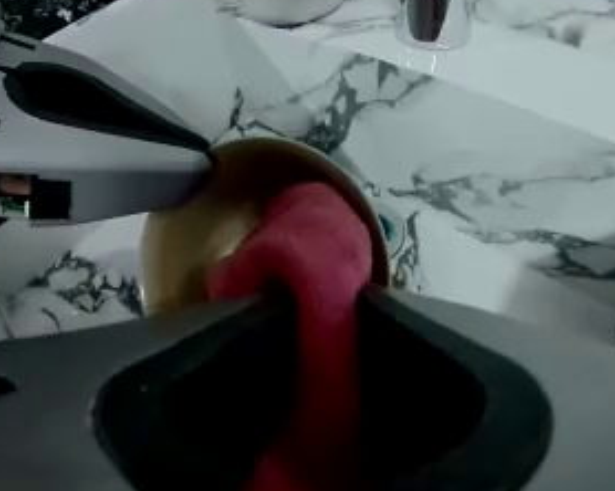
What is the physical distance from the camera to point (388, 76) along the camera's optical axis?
179 millimetres

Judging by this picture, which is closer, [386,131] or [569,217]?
[569,217]

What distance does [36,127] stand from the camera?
91 mm

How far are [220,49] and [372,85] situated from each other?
0.185m

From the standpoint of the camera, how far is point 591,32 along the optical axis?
0.431ft

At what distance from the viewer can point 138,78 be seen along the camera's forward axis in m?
0.253

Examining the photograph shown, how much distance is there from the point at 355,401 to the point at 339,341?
0.023 meters

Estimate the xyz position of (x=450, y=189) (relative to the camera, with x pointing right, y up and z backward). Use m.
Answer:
(0.101, 0.036, -0.224)

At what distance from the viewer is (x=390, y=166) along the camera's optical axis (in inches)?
9.96

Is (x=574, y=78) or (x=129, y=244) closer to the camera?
(x=574, y=78)

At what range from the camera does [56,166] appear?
9.4 cm

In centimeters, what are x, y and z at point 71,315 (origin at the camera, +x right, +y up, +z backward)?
(-19.6, -7.0, -26.8)

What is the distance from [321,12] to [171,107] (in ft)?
0.583

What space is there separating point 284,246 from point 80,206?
0.075m

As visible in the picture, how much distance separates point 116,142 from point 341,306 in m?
0.099

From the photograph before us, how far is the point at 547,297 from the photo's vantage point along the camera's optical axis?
0.712ft

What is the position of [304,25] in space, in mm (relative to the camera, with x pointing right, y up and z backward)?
(-4, 159, -208)

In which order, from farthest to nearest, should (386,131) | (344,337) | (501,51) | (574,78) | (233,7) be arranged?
(233,7), (386,131), (501,51), (574,78), (344,337)

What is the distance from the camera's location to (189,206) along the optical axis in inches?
6.62

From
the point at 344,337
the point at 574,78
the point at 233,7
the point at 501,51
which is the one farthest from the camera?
the point at 233,7

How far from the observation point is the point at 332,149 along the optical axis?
0.963 feet
